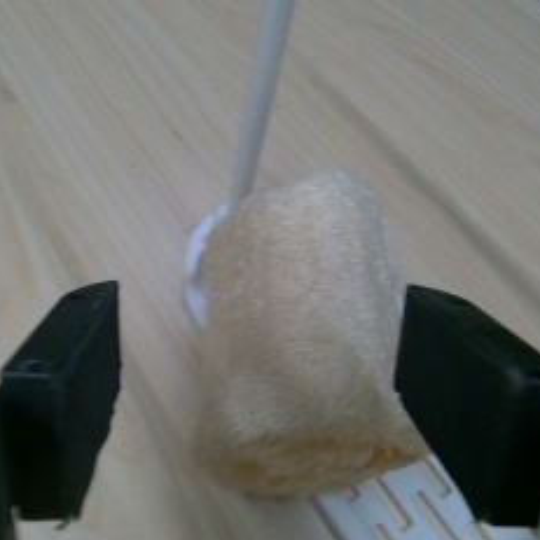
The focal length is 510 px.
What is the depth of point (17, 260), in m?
0.20
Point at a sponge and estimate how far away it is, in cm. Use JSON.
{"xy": [305, 426], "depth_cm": 12.9}
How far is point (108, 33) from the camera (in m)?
0.27
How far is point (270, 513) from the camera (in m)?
0.16
